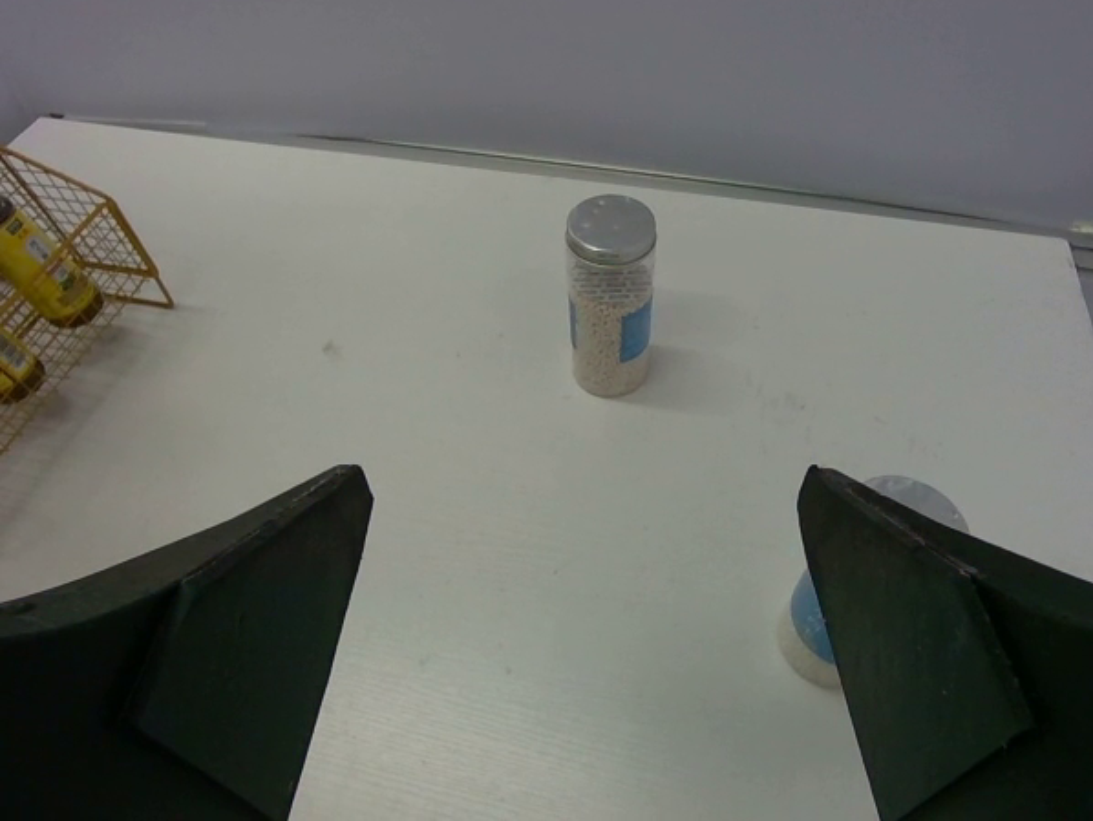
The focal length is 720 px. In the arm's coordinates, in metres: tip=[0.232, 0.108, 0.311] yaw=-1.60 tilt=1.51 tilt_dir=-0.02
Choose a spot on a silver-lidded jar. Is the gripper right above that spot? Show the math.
Silver-lidded jar: pixel (611, 234)
Going straight down, the gripper lands at: (596, 760)
Offset right in the image ≈ 0.012 m
Offset up in the image ≈ 0.268 m
Image right, in the arm's axes = (cos(yaw), sin(yaw)) = (cos(-1.60), sin(-1.60)) = (-0.029, -1.000)
Image up, in the arm's axes = (-sin(yaw), cos(yaw)) = (1.000, -0.029)
Move = offset right × image right + offset up × image up = 0.012 × (-0.029, -1.000) + 0.268 × (1.000, -0.029) = (0.268, -0.020) m
New position = tip + move = (0.232, 0.108) + (0.268, -0.020) = (0.500, 0.088) m
Distance to move = √(0.268² + (-0.020)²) = 0.269 m
Lined up (within 0.02 m)? 0.269 ≥ 0.02, so no
